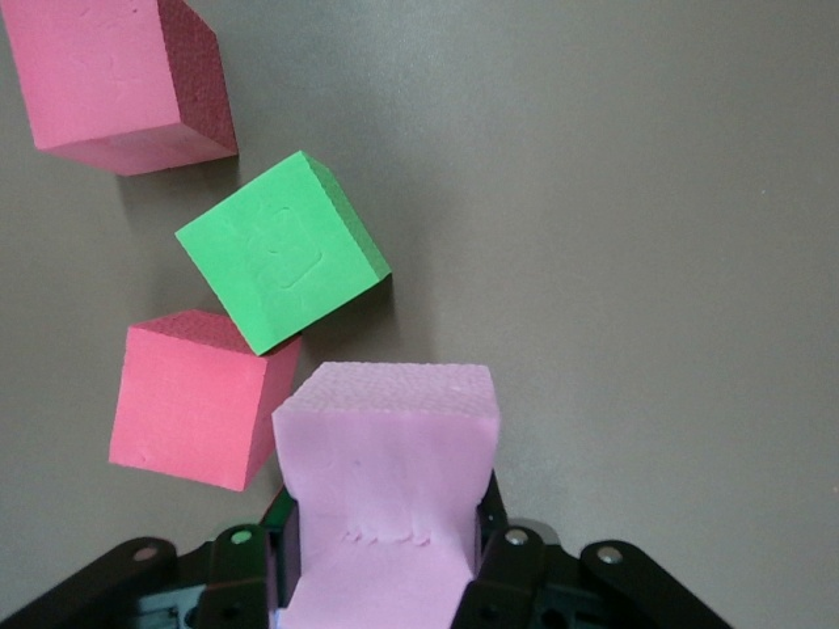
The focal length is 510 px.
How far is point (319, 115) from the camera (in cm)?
25.3
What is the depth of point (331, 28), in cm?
24.7
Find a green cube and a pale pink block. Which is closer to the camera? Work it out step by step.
Green cube: at (283, 249), depth: about 20.3 cm
Pale pink block: at (386, 446), depth: about 13.1 cm
Depths: 13.1 < 20.3
Closer to the camera: pale pink block
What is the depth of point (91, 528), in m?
0.29
